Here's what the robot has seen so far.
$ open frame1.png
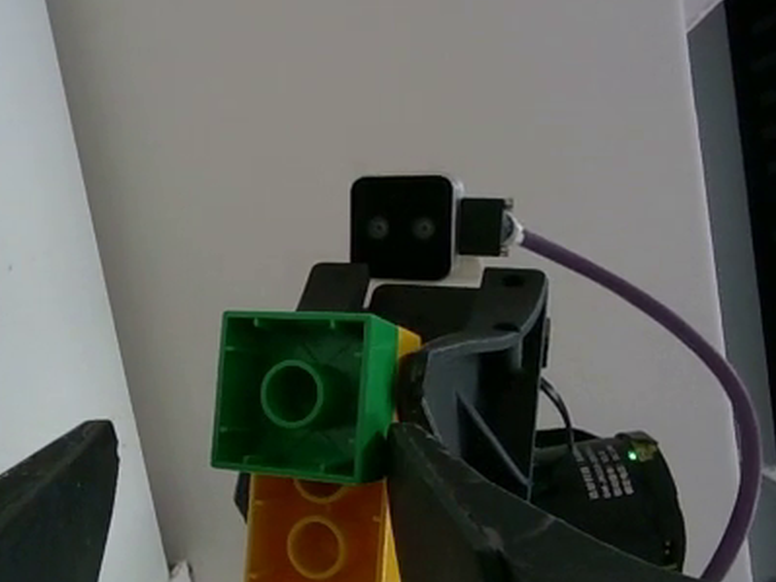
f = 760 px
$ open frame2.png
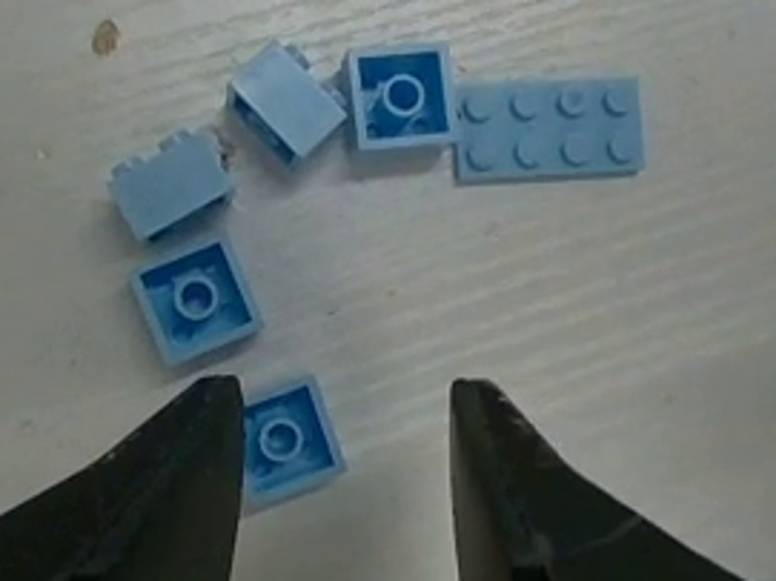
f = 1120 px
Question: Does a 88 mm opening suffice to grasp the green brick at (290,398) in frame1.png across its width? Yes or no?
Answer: Yes.

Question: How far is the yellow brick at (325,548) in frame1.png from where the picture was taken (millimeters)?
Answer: 163 mm.

